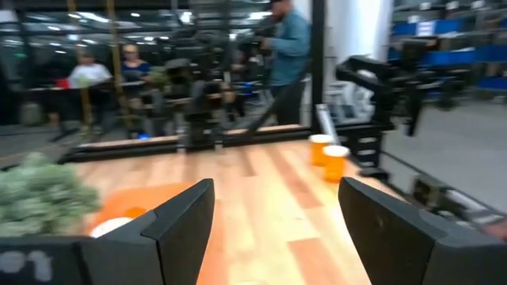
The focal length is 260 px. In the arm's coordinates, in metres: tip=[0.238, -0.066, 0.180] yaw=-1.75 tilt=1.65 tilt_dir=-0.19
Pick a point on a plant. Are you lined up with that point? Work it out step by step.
Plant: at (46, 199)
Spot straight below the gripper: below the picture
Gap right in the picture ≈ -0.258 m
Gap up in the picture ≈ 0.169 m
Picture right, in the arm's axes = (cos(yaw), sin(yaw)) = (cos(-1.75), sin(-1.75)) = (-0.178, -0.984)
Picture up, in the arm's axes = (-sin(yaw), cos(yaw)) = (0.984, -0.178)
Move = gap right * picture right + gap up * picture up = -0.258 * (-0.178, -0.984) + 0.169 * (0.984, -0.178) = (0.212, 0.224) m
Goal = tip + move = (0.238, -0.066) + (0.212, 0.224) = (0.450, 0.158) m
Distance to move = sqrt(0.212^2 + 0.224^2) = 0.308 m
Lined up (within 0.02 m)? 0.308 >= 0.02, so no
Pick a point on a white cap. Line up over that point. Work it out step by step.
White cap: at (333, 150)
Spot straight below the gripper: below the picture
Gap right in the picture ≈ 0.147 m
Gap up in the picture ≈ 0.406 m
Picture right, in the arm's axes = (cos(yaw), sin(yaw)) = (cos(-1.75), sin(-1.75)) = (-0.178, -0.984)
Picture up, in the arm's axes = (-sin(yaw), cos(yaw)) = (0.984, -0.178)
Move = gap right * picture right + gap up * picture up = 0.147 * (-0.178, -0.984) + 0.406 * (0.984, -0.178) = (0.373, -0.217) m
Goal = tip + move = (0.238, -0.066) + (0.373, -0.217) = (0.611, -0.283) m
Distance to move = sqrt(0.373^2 + (-0.217)^2) = 0.432 m
Lined up before moving (within 0.02 m)? 0.432 >= 0.02, so no
